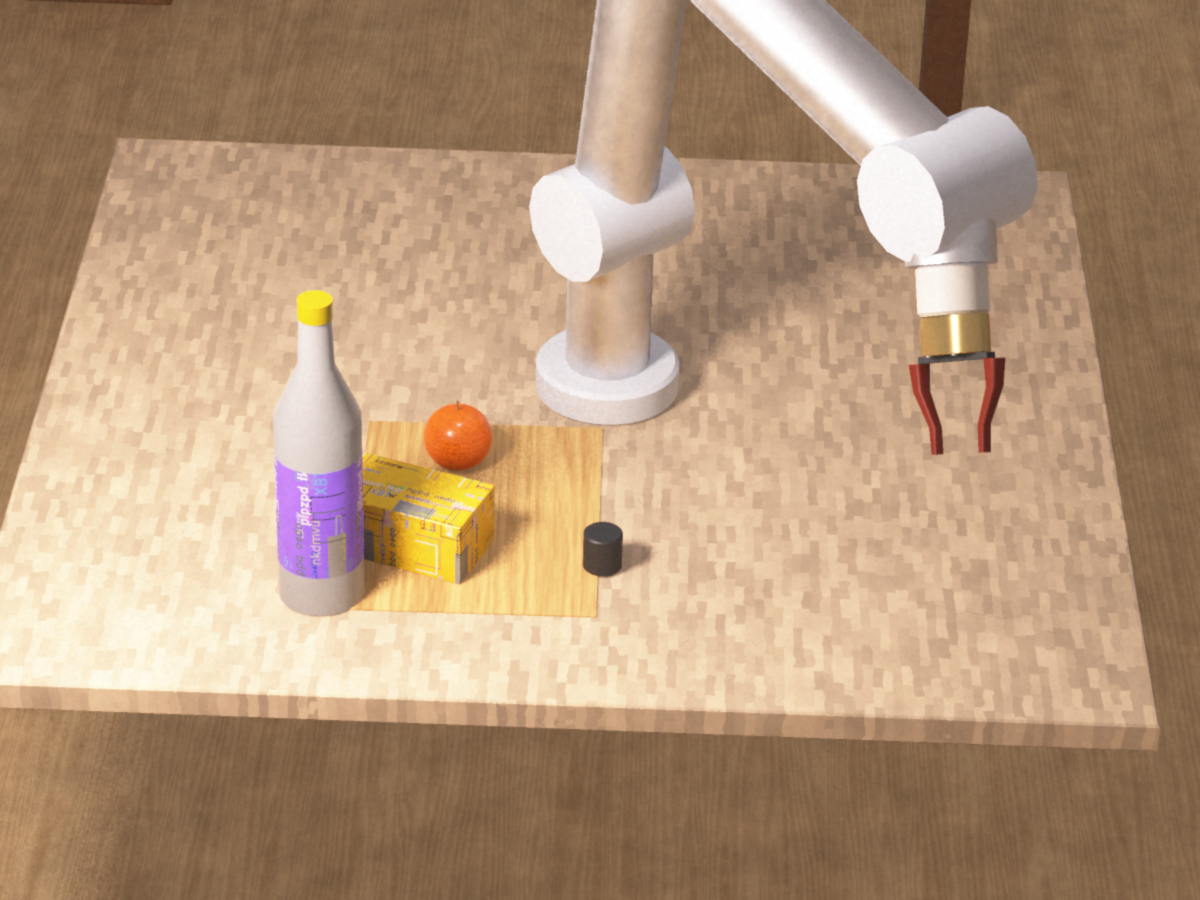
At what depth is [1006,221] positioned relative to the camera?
306.8 cm

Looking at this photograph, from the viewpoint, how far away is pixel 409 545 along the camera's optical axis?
124.32 inches

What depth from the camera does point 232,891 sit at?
12.712ft

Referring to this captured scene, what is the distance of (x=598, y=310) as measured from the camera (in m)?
3.344

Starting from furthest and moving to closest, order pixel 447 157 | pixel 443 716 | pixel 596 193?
1. pixel 447 157
2. pixel 596 193
3. pixel 443 716

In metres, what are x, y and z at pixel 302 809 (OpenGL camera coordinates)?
(-0.335, -0.404, -3.994)

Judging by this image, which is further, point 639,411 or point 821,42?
point 639,411

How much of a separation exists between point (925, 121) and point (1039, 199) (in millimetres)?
763

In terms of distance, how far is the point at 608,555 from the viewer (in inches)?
124.46

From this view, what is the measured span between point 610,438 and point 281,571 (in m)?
0.402

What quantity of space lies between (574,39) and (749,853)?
1989 millimetres

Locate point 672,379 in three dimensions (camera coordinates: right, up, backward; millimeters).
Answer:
(69, 67, -3397)

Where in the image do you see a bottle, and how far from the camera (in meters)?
(318, 474), 3.033 meters

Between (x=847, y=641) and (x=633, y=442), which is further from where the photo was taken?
(x=633, y=442)

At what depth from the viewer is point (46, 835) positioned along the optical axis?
394.6 cm

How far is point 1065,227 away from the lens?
3.722 metres

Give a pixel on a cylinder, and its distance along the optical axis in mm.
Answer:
[602, 549], 3157 mm

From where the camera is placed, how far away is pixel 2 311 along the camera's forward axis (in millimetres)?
4872

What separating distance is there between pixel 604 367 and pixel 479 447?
0.550 ft
